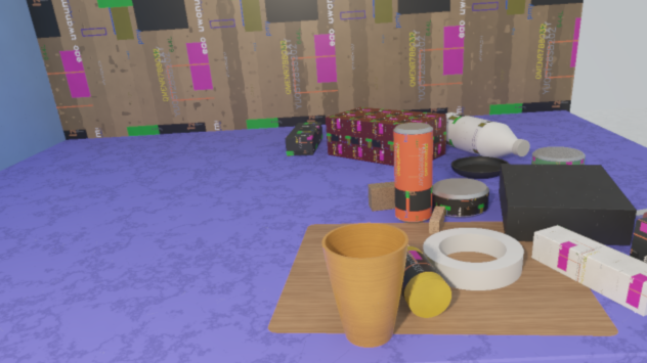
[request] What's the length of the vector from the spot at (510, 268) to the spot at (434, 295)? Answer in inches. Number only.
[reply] 4.1
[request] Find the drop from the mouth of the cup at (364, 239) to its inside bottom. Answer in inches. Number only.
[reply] 3.7
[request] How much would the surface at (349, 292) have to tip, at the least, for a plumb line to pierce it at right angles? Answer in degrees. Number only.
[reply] 81
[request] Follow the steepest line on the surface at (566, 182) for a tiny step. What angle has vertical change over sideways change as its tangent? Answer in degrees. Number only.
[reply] 0
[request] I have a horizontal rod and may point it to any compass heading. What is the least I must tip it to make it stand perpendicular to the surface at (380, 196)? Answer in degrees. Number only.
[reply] 0
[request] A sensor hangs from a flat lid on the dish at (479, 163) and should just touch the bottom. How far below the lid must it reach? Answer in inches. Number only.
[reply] 0.5
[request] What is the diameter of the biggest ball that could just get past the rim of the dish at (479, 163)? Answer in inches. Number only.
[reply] 3.7
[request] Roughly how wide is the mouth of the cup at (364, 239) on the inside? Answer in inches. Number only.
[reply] 2.8
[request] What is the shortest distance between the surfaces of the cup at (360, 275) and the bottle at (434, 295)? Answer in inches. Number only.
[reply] 0.6
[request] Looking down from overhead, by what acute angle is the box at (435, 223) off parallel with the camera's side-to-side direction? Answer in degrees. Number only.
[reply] 69
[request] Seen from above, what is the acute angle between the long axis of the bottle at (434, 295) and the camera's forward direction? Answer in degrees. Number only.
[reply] 8
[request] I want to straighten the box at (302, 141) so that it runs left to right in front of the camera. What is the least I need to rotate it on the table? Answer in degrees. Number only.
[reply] 82
